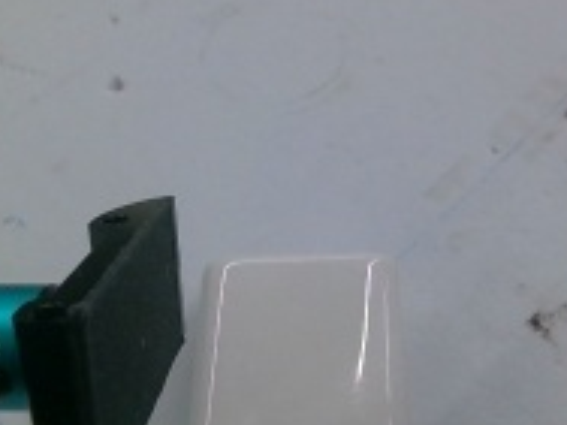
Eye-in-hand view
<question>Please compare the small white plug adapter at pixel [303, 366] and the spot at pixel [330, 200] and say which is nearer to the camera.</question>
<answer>small white plug adapter at pixel [303, 366]</answer>
